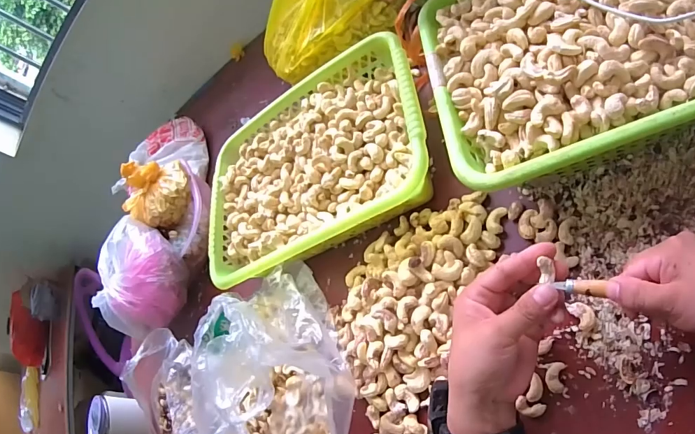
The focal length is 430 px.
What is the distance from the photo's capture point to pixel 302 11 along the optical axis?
57.3 centimetres

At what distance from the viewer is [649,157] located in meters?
0.303

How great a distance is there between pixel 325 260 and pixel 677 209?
1.293ft

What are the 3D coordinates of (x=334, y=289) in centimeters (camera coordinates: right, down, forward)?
(-1.6, 8.5, 50.7)

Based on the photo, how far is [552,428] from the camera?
30.0 centimetres

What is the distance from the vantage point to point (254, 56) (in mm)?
892

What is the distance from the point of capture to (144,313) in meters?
0.622

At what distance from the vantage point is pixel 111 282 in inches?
25.40

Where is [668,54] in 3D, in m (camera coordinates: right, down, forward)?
(0.229, -0.133, 0.241)

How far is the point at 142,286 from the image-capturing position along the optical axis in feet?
1.982

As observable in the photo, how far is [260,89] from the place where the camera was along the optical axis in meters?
0.820

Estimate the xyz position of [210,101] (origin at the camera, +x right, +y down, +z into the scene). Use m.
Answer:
(-0.327, -0.269, 0.944)

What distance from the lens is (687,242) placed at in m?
0.206

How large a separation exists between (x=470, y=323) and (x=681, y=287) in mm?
144
